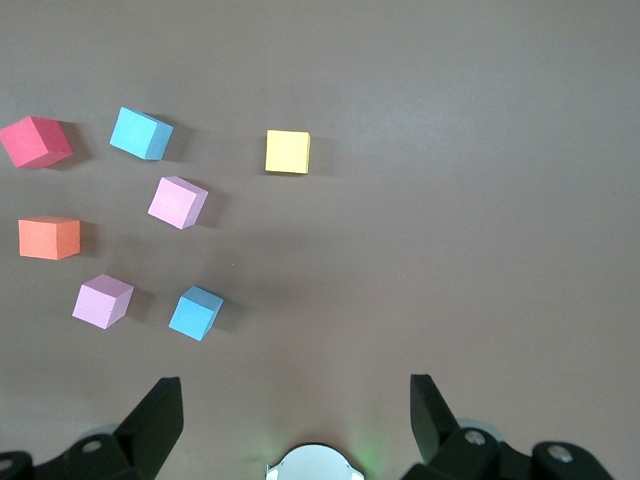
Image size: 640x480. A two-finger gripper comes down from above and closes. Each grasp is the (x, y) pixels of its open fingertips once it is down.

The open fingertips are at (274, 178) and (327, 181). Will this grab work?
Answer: No

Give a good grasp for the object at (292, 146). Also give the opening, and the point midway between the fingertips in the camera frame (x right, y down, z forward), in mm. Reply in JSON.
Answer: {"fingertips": [[263, 150], [316, 154]], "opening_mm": 84, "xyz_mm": [-51, -140, 611]}

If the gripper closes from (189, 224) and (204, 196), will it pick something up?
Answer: No

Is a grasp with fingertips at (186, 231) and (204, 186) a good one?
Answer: Yes

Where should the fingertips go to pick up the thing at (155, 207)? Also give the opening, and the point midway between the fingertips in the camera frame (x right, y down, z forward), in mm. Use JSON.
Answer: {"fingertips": [[157, 182], [205, 210]], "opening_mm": 89, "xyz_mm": [-229, -73, 630]}

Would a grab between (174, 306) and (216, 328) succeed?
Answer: Yes

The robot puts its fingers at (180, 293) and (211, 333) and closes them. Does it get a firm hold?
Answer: Yes

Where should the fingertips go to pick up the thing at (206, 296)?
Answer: [[177, 298], [217, 327]]

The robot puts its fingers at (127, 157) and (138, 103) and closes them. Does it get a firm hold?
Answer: Yes

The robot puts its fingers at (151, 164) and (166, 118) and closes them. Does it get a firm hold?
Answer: Yes

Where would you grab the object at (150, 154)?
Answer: [[135, 106], [152, 162]]

